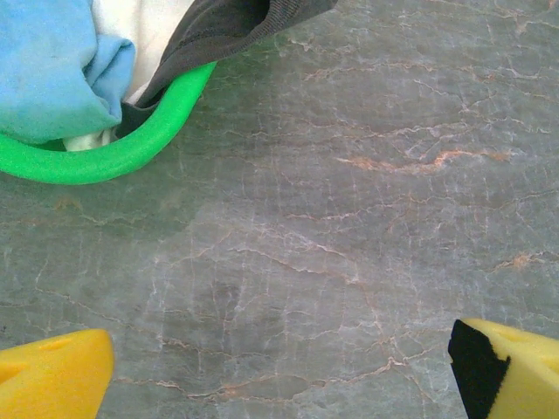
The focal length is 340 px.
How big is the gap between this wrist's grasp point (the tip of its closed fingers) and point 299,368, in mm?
177

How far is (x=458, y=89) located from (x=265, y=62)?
0.636 ft

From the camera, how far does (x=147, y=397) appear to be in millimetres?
230

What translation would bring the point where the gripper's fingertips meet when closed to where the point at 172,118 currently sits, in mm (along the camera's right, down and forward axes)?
(-58, -86, 96)

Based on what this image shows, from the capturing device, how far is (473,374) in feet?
0.273

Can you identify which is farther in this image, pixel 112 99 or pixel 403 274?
pixel 403 274

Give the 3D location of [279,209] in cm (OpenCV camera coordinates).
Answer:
(0.4, -0.1, 27.8)

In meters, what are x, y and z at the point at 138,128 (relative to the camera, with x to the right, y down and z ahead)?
(-0.074, -0.044, 0.186)

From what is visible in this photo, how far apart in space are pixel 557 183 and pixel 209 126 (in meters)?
0.334

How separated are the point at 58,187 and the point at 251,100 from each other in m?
0.167

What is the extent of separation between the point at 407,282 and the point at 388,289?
18mm

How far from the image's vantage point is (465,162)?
318 millimetres

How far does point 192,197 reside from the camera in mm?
269

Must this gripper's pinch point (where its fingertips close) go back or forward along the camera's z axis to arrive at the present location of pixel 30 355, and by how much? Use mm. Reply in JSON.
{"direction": "back", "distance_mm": 19}

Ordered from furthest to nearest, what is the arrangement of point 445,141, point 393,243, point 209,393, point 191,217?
1. point 445,141
2. point 393,243
3. point 191,217
4. point 209,393

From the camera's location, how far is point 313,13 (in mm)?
205

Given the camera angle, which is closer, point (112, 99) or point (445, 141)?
point (112, 99)

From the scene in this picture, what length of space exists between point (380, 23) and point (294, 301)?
0.286 metres

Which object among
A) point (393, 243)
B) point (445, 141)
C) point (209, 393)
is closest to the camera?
point (209, 393)

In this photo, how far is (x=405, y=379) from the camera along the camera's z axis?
10.25 inches

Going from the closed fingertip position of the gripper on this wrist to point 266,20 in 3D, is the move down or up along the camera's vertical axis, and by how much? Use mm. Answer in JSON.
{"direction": "up", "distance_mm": 134}

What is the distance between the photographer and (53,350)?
0.078 meters

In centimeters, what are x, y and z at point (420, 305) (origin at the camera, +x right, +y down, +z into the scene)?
(11.8, 7.7, 27.7)

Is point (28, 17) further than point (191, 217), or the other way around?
point (191, 217)

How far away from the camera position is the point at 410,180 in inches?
11.97

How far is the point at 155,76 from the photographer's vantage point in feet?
0.644

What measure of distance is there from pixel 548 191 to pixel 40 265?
1.437 feet
